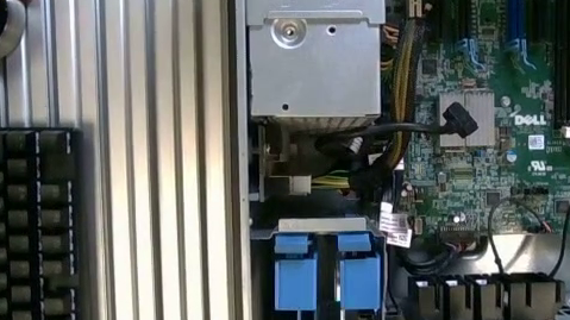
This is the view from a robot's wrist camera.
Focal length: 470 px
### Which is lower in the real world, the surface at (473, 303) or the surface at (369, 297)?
surface at (473, 303)

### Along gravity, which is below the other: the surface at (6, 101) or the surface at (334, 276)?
surface at (6, 101)

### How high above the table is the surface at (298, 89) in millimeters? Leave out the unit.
169

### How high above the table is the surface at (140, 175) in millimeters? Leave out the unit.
0

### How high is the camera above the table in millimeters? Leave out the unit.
397

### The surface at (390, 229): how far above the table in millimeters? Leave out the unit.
79

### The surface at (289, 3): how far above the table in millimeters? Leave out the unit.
171

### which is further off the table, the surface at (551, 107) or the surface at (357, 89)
surface at (357, 89)

